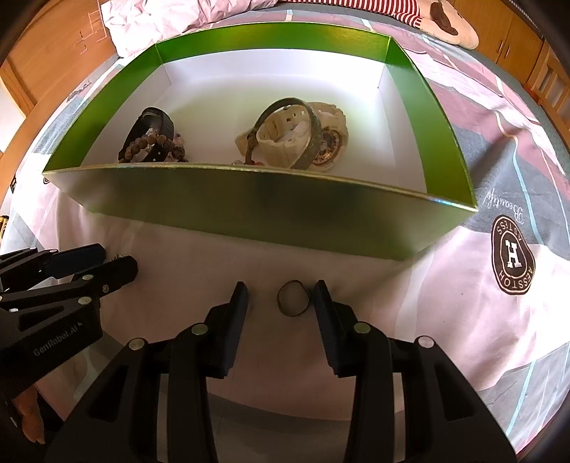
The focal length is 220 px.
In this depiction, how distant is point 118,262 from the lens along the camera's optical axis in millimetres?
114

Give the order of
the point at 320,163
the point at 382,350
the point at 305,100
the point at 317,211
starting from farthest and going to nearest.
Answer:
the point at 305,100 → the point at 320,163 → the point at 317,211 → the point at 382,350

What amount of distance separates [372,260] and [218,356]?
0.341ft

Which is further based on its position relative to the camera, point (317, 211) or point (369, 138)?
point (369, 138)

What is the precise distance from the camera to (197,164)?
71mm

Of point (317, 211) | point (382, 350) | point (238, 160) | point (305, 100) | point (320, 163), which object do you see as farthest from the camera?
point (305, 100)

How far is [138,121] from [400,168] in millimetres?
242

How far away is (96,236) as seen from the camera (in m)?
0.15

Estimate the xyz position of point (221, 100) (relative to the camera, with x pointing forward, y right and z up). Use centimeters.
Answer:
(19.6, -6.3, 13.9)

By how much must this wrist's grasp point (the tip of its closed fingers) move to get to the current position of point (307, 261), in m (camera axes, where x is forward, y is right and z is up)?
(0.002, 0.015, 0.019)

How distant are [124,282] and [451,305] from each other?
0.23 meters

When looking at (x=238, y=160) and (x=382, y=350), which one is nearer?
(x=382, y=350)

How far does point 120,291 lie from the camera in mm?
128

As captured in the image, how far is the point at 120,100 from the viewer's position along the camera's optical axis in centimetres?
15.6

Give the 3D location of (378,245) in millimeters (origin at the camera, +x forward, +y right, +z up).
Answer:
(110, 52, -7)

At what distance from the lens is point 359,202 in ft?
0.25

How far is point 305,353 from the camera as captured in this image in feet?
0.36

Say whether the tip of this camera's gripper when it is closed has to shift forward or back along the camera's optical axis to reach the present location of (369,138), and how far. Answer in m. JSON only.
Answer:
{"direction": "forward", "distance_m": 0.038}

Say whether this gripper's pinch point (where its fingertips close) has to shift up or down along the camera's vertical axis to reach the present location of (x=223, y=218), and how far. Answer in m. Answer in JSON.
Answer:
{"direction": "up", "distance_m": 0.044}

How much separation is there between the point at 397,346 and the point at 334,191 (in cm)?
6.6

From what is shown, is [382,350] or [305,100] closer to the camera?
[382,350]

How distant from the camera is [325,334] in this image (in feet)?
0.29

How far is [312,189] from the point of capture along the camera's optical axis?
0.241ft

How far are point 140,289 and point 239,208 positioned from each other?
0.10m

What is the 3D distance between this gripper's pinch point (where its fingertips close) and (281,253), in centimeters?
2.4

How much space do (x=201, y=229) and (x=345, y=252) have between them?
92 millimetres

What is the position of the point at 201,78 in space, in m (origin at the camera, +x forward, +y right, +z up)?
(0.218, -0.103, 0.197)
